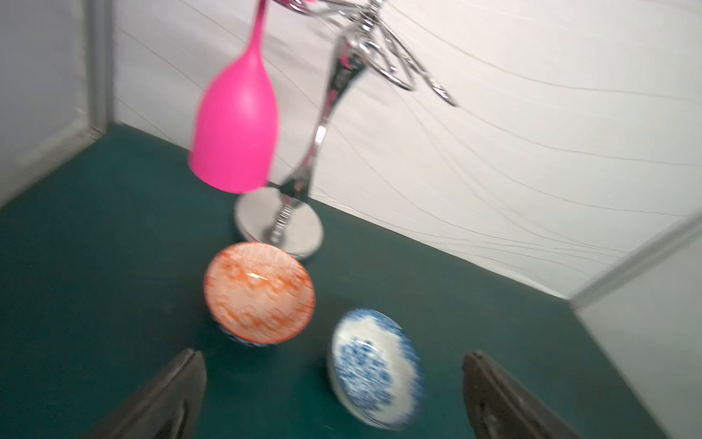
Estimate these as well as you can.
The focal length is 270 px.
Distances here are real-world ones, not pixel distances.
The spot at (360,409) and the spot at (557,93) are 0.519 meters apart.
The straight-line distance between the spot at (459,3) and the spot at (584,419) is 0.664 meters.
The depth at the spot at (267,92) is 0.215 meters.
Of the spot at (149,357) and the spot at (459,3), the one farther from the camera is the spot at (459,3).
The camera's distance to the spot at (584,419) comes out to 0.509 meters.
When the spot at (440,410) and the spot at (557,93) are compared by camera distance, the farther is the spot at (557,93).
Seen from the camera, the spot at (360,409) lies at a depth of 0.283 meters.
